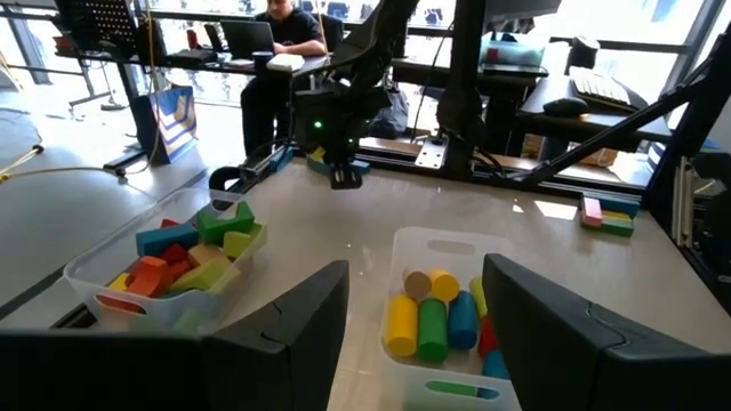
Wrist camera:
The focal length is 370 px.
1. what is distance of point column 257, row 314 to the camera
6.8 centimeters.
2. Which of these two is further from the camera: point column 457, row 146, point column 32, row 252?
Point column 32, row 252.
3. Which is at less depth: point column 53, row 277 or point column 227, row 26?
Point column 53, row 277.
